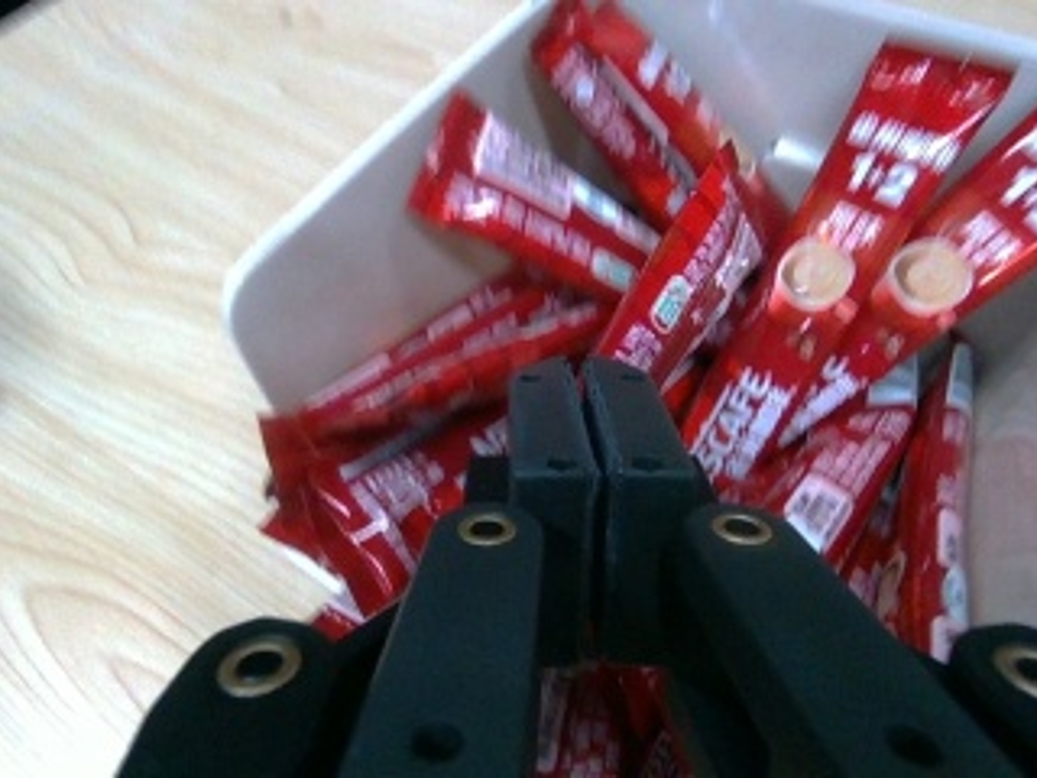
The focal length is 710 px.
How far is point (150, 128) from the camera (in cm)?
32.9
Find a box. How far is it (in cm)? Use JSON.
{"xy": [351, 270], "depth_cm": 14.4}
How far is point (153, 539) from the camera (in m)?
0.219
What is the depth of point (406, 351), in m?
0.159
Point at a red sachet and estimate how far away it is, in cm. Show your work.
Pixel: (494, 189)
Edge pixels: (503, 247), (559, 163)
Span in the image = sqrt((559 - 503)^2 + (247 - 163)^2) = 101 px
Physical span: about 2.3 cm
Distance = focal length * physical span / span in the image = 710 * 2.3 / 101 = 16.2 cm
